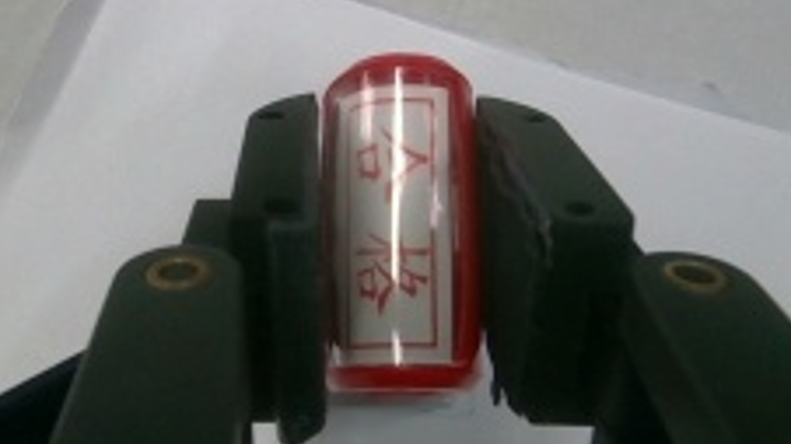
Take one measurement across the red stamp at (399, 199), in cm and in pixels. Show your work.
Real span ≈ 4.7 cm
Edge pixels: (396, 54), (405, 389)
Apparent span = sqrt((405 - 396)^2 + (389 - 54)^2) = 335 px
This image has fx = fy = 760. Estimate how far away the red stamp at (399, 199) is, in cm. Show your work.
Depth = focal length * real span / apparent span = 760 * 4.7 / 335 = 10.7 cm
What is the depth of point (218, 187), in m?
0.143
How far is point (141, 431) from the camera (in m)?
0.059
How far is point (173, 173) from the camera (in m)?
0.143
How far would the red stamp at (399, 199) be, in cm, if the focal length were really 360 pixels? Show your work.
Depth = focal length * real span / apparent span = 360 * 4.7 / 335 = 5.1 cm
